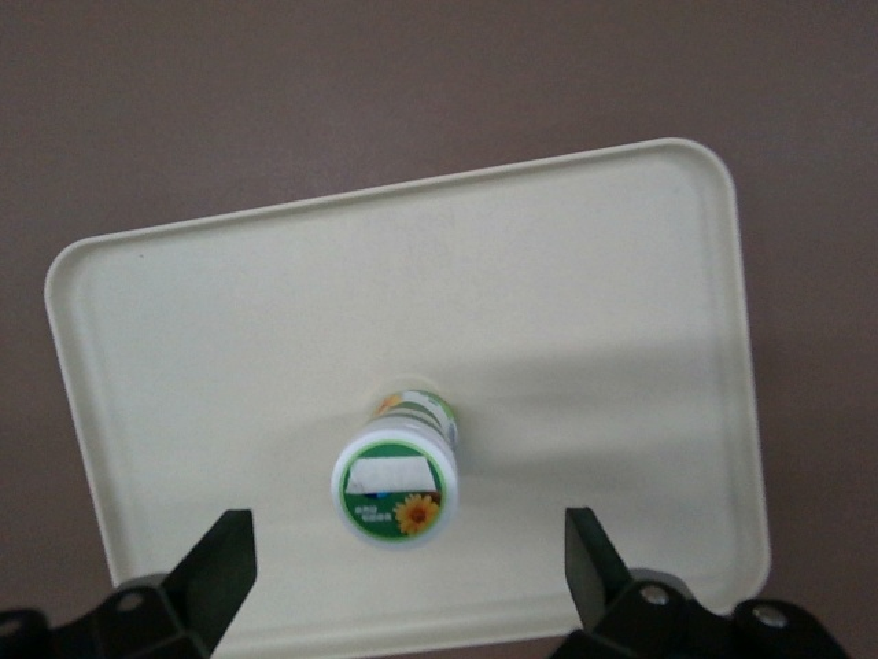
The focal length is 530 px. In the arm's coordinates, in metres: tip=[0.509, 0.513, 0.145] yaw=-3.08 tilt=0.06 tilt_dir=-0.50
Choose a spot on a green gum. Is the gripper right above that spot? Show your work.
Green gum: pixel (398, 481)
Where the gripper would land: (432, 440)
Gap right in the picture ≈ -0.015 m
Gap up in the picture ≈ -0.017 m
Picture right, in the arm's axes = (cos(yaw), sin(yaw)) = (cos(-3.08), sin(-3.08)) = (-0.998, -0.062)
Picture up, in the arm's axes = (-sin(yaw), cos(yaw)) = (0.062, -0.998)
Move = gap right × picture right + gap up × picture up = -0.015 × (-0.998, -0.062) + (-0.017) × (0.062, -0.998) = (0.014, 0.018) m
New position = tip + move = (0.509, 0.513) + (0.014, 0.018) = (0.523, 0.531) m
Length of the move = √(0.014² + 0.018²) = 0.023 m
Lined up (within 0.02 m)? 0.023 ≥ 0.02, so no
